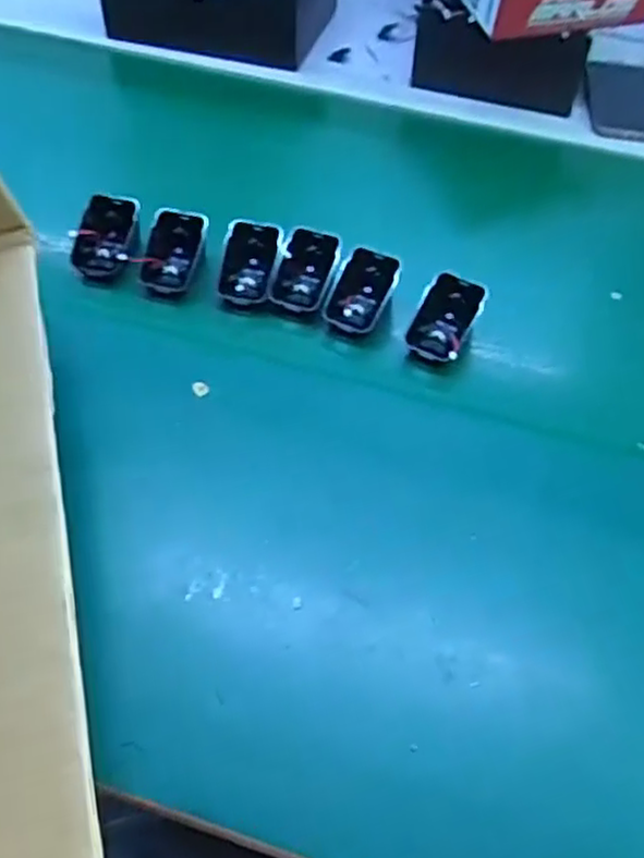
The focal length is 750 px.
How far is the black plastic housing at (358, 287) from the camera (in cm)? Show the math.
Edges: (380, 253), (344, 335)
True size ≈ 7.1 cm
Apparent size = √((380 - 344)² + (335 - 253)²) = 90 px
Distance = focal length × true size / apparent size = 750 × 7.1 / 90 = 59.2 cm
